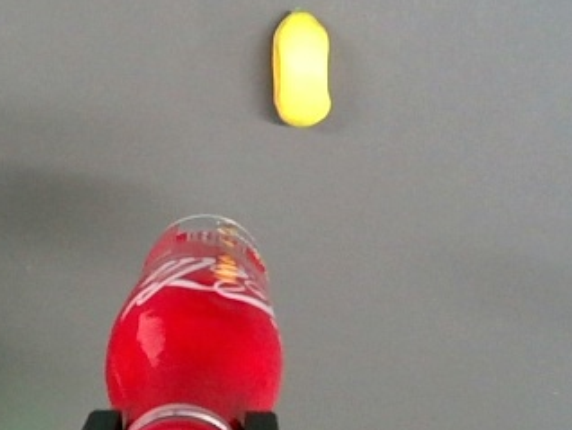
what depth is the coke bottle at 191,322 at 178 mm
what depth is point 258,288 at 218 mm
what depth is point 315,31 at 511 mm
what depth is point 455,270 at 639 mm
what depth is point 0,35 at 520 mm
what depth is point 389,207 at 609 mm
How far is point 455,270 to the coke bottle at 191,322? 494 mm
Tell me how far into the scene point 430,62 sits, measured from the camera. 566 mm
